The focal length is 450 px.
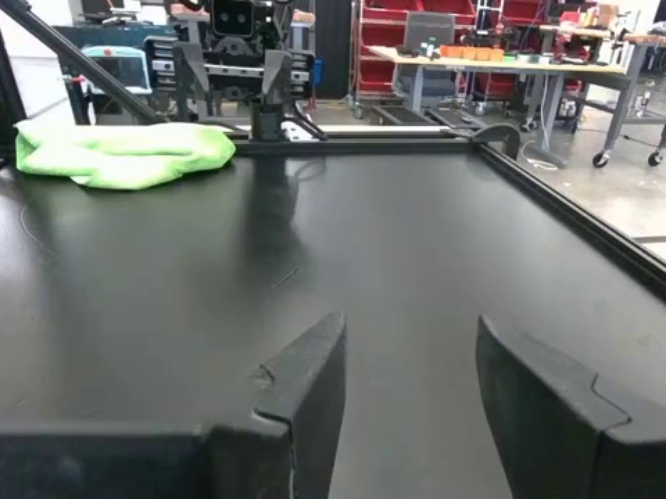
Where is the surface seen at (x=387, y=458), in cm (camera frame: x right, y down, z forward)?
(3.2, 12.1, 25.6)

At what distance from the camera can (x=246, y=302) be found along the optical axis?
15.48 inches

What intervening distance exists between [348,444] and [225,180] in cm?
47.7

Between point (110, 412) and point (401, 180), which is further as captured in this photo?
point (401, 180)

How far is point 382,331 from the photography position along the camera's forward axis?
1.173 ft

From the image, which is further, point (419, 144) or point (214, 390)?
point (419, 144)

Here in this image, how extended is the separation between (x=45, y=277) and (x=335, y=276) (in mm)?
262

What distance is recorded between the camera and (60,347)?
1.130 feet

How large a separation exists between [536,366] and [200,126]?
2.194 ft

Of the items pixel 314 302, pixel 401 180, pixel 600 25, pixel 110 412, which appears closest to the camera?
pixel 110 412

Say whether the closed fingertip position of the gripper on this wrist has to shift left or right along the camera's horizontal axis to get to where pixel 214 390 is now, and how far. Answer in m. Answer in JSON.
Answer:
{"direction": "left", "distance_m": 0.098}

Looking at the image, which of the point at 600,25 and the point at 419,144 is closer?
the point at 419,144

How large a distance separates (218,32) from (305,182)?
22.2 centimetres

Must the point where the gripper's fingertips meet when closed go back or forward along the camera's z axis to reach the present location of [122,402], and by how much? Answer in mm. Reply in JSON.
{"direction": "forward", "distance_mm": 189}

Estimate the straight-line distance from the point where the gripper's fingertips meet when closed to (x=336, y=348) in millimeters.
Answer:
31

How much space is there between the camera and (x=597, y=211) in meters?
2.373

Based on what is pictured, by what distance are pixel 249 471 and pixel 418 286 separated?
1.262 feet

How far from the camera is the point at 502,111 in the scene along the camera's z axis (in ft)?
12.243

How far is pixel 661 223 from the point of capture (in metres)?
2.242

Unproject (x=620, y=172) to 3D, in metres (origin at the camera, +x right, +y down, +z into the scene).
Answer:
(2.012, -0.539, 2.958)

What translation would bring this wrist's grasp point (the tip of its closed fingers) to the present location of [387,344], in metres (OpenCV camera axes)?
(0.022, 0.054, 0.236)

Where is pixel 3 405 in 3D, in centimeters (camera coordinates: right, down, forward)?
(-20.4, 9.7, 29.6)

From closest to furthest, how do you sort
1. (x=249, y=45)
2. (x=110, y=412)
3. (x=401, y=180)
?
(x=110, y=412) → (x=249, y=45) → (x=401, y=180)

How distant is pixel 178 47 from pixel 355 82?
10.808 feet

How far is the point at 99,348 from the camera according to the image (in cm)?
34.2

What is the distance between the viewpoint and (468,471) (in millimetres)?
246

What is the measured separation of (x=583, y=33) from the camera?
2827 mm
